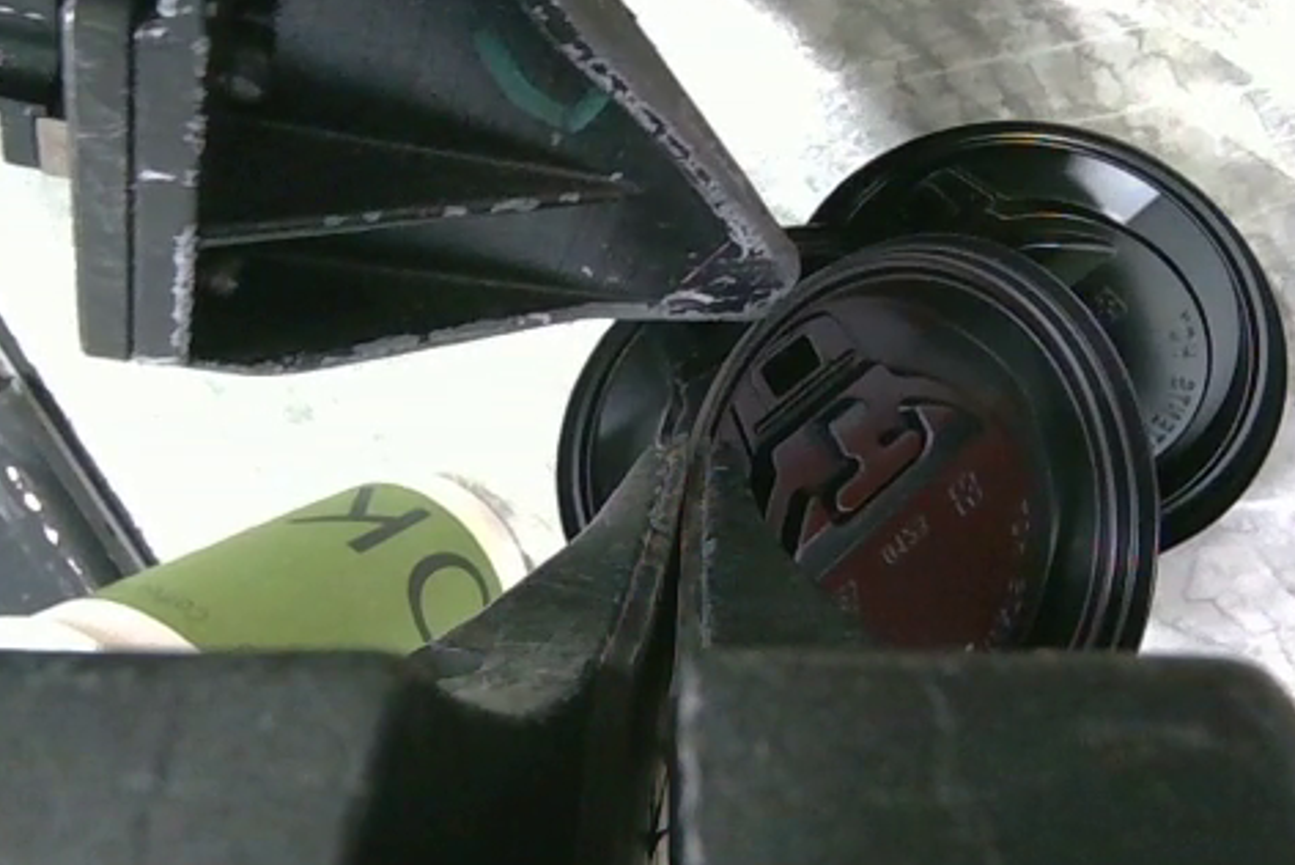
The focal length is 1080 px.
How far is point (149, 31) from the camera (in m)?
0.081
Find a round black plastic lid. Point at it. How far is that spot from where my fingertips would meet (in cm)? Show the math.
Where the fingertips would meet: at (692, 463), depth ≈ 14.9 cm
Round black plastic lid: at (1145, 251), depth ≈ 19.3 cm
Forward = object depth − fingertip depth = 19.3 − 14.9 = 4.4 cm
Right of the fingertips ≈ 8.0 cm
Down from the fingertips ≈ -3.2 cm
Distance = √(forward² + right² + down²) = √(4.4² + 8.0² + (-3.2)²) = 9.7 cm
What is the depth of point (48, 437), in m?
0.358
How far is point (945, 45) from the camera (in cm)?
21.0
